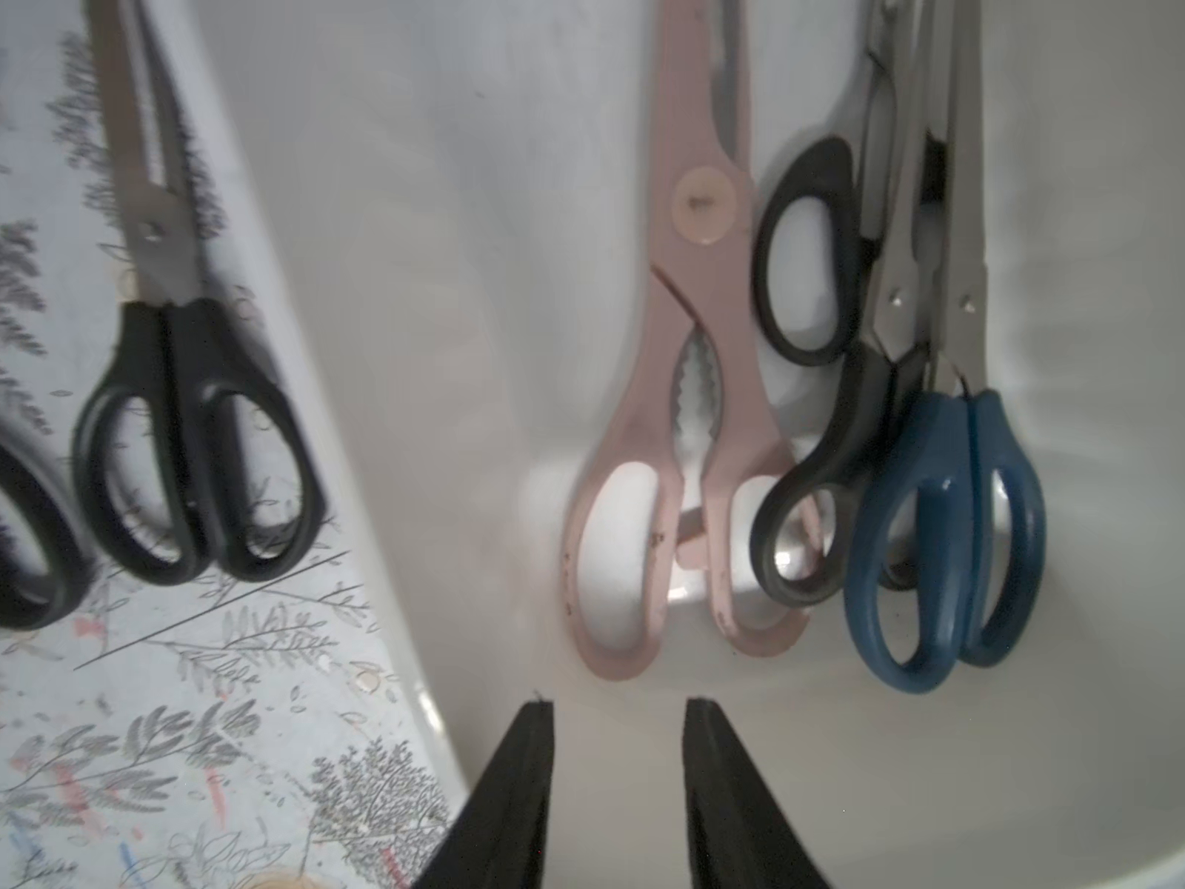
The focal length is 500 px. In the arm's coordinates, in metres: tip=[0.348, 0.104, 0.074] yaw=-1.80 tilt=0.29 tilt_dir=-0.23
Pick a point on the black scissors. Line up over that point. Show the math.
Black scissors: at (182, 362)
Where the gripper would land: (620, 584)
Error right in the picture ≈ -0.117 m
Error up in the picture ≈ 0.062 m
Picture right, in the arm's axes = (cos(yaw), sin(yaw)) = (cos(-1.80), sin(-1.80)) = (-0.227, -0.974)
Picture up, in the arm's axes = (-sin(yaw), cos(yaw)) = (0.974, -0.227)
Move = error right × picture right + error up × picture up = -0.117 × (-0.227, -0.974) + 0.062 × (0.974, -0.227) = (0.087, 0.100) m
Goal = tip + move = (0.348, 0.104) + (0.087, 0.100) = (0.435, 0.204) m
Distance to move = √(0.087² + 0.100²) = 0.133 m
Lined up before moving (within 0.02 m)? 0.133 ≥ 0.02, so no
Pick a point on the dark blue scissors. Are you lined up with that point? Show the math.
Dark blue scissors: at (957, 446)
Where the gripper would land: (620, 584)
Error right in the picture ≈ 0.082 m
Error up in the picture ≈ 0.045 m
Picture right, in the arm's axes = (cos(yaw), sin(yaw)) = (cos(-1.80), sin(-1.80)) = (-0.227, -0.974)
Picture up, in the arm's axes = (-sin(yaw), cos(yaw)) = (0.974, -0.227)
Move = error right × picture right + error up × picture up = 0.082 × (-0.227, -0.974) + 0.045 × (0.974, -0.227) = (0.025, -0.090) m
Goal = tip + move = (0.348, 0.104) + (0.025, -0.090) = (0.373, 0.014) m
Distance to move = √(0.025² + (-0.090)²) = 0.093 m
Lined up (within 0.02 m)? 0.093 ≥ 0.02, so no
